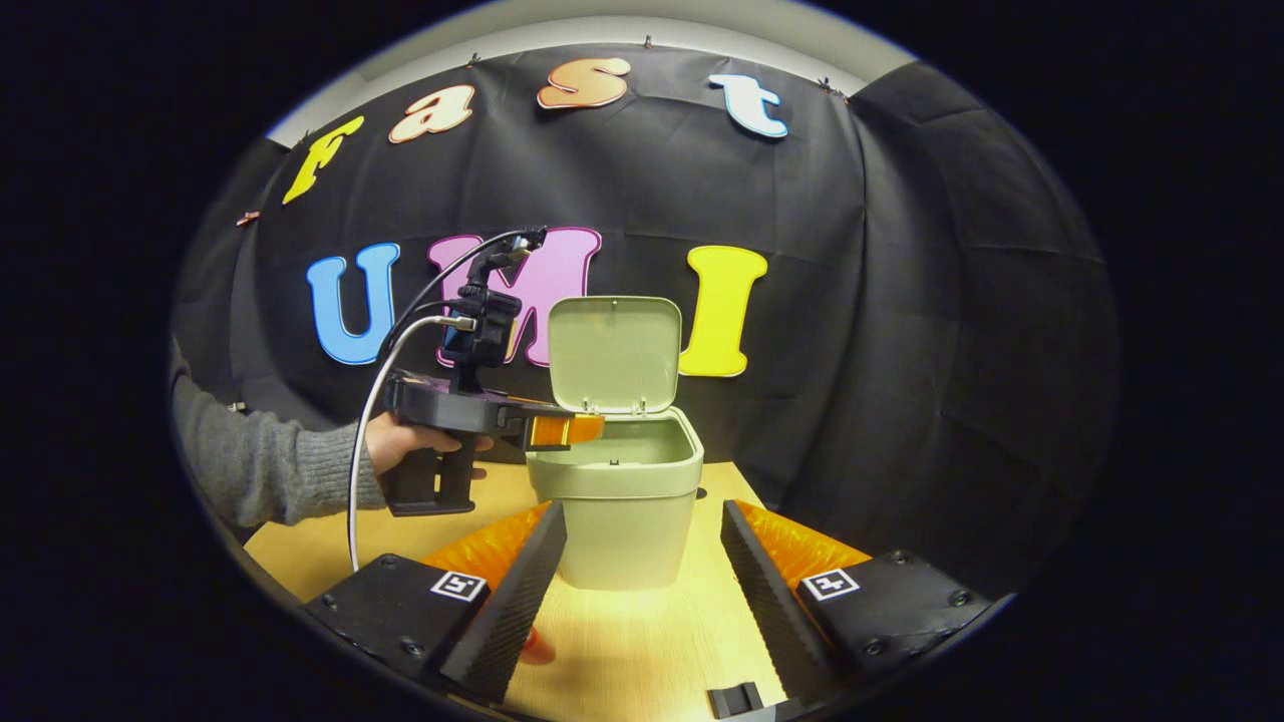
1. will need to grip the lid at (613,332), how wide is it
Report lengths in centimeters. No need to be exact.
19
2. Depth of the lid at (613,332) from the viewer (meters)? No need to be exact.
0.45
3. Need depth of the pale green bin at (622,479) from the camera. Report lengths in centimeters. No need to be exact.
30
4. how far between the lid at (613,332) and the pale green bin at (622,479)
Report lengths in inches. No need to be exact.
9
